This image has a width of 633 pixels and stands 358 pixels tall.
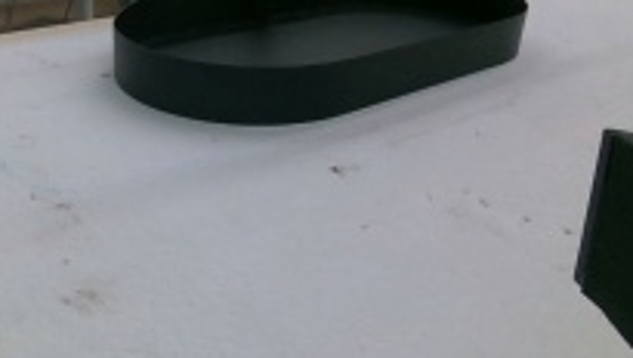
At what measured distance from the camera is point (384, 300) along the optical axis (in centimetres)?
21.8

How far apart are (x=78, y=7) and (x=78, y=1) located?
22 mm

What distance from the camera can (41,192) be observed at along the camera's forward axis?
0.25 m

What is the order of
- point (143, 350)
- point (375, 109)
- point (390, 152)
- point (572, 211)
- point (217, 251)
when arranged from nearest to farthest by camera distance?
point (143, 350)
point (217, 251)
point (572, 211)
point (390, 152)
point (375, 109)

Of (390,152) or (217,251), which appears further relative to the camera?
(390,152)

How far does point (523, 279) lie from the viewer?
0.24m

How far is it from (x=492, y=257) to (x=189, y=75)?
0.511ft

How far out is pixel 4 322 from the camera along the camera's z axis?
0.603ft

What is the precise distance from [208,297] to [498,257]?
103mm

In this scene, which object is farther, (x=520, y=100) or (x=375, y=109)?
(x=520, y=100)

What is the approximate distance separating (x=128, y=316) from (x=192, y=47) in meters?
0.25

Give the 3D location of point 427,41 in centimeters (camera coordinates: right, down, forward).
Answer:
(5.8, -7.5, 37.4)

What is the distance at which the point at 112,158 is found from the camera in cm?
27.8

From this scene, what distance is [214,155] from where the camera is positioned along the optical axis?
0.29 metres

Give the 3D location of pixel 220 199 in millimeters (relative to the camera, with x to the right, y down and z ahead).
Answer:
(-38, 8, 260)

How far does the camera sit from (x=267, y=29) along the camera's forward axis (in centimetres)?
46.5

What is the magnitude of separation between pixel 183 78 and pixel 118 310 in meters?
0.15

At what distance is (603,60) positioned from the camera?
1.545ft

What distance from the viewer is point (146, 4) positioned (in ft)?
1.31

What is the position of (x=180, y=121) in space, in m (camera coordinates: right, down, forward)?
(-0.066, -0.028, 0.320)

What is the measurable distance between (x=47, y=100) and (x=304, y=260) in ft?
0.58

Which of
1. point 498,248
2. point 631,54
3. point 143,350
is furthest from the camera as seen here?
point 631,54

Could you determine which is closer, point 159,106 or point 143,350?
point 143,350
